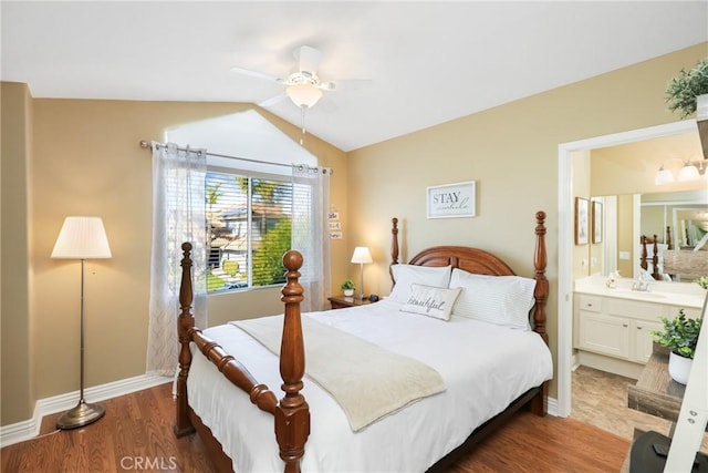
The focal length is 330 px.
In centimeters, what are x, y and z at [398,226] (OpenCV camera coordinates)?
(54, -12, 402)

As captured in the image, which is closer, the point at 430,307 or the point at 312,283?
the point at 430,307

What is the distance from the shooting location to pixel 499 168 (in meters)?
3.06

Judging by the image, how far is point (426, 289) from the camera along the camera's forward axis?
9.96ft

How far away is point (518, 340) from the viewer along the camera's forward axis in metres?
2.37

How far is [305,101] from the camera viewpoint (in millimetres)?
2309

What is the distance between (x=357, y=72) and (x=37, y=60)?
86.0 inches

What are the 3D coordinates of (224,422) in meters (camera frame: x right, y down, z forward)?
(-0.64, 0.91, 1.62)

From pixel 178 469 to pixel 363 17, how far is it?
3.04 metres

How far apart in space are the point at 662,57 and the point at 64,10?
3610mm

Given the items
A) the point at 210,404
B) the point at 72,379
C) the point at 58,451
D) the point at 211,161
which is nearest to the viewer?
the point at 210,404

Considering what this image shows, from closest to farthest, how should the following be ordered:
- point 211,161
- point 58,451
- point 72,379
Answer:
1. point 58,451
2. point 72,379
3. point 211,161

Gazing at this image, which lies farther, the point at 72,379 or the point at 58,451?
the point at 72,379

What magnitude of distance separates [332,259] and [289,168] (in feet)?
4.36

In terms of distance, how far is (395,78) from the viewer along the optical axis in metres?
2.80

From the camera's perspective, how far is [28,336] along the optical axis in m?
2.43

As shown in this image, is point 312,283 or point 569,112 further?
point 312,283

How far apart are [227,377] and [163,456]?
3.58 ft

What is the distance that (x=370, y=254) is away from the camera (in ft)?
13.9

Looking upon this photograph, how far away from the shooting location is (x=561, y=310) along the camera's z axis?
2670 millimetres

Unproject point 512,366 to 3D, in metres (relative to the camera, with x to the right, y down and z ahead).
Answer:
(1.04, 0.85, 2.18)

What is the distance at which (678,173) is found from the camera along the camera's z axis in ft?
11.0

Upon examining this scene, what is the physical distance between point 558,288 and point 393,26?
233 cm
